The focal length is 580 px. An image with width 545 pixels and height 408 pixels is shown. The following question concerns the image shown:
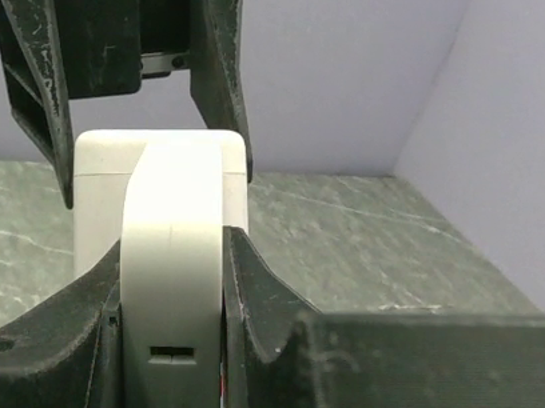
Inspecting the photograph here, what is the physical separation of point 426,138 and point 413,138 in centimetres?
3.2

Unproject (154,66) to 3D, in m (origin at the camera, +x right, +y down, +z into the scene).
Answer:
(-0.057, -0.066, 0.270)

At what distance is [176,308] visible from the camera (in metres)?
0.094

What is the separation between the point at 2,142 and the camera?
0.691 meters

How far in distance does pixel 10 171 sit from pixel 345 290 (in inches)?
16.45

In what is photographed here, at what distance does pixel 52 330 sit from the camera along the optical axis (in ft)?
0.260

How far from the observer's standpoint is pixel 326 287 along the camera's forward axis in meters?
0.658

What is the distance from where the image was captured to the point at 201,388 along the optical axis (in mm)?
98

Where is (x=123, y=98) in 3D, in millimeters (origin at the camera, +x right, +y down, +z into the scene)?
(-189, -135, 714)

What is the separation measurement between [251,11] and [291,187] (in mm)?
251

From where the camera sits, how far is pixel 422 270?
0.743 m

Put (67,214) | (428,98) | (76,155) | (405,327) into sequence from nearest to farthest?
(405,327) → (76,155) → (67,214) → (428,98)

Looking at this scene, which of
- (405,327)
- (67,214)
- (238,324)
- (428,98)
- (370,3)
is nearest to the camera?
(405,327)

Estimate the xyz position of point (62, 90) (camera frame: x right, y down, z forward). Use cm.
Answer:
(-7.8, -4.2, 20.5)

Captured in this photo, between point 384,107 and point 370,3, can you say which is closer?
point 370,3

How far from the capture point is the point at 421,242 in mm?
802

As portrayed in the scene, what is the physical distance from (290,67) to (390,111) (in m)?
0.200

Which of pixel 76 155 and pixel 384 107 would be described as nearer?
pixel 76 155

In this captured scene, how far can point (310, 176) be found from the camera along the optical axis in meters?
0.873

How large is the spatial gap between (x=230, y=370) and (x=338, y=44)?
75.4 cm

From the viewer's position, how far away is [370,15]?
0.793 meters

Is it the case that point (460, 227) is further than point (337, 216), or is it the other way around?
point (460, 227)

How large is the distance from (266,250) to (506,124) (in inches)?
14.49
